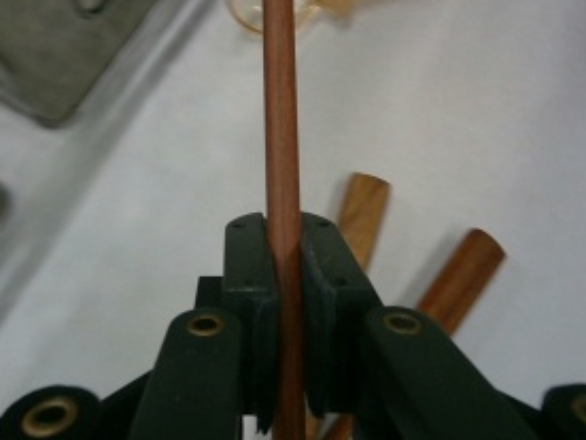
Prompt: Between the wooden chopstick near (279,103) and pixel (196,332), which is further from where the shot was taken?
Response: The wooden chopstick near (279,103)

